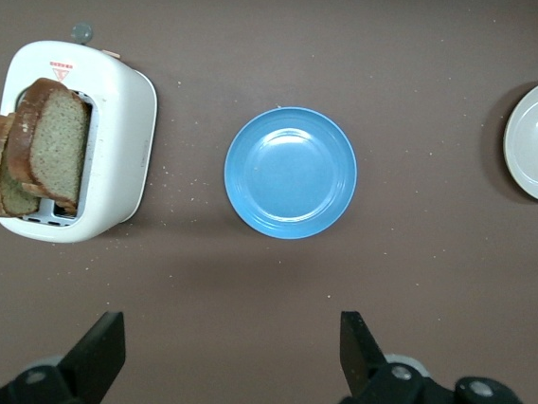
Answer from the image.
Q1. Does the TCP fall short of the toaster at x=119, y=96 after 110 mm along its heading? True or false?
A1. True

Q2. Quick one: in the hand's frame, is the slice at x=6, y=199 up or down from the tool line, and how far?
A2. 28 mm up

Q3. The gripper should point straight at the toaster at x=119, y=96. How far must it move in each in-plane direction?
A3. 141 mm left; 133 mm up

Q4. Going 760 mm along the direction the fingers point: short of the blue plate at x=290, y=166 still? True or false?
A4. False

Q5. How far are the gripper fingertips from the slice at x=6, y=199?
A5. About 294 mm

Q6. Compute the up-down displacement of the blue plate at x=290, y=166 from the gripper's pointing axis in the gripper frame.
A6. 48 mm up

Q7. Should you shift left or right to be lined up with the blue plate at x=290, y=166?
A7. Right

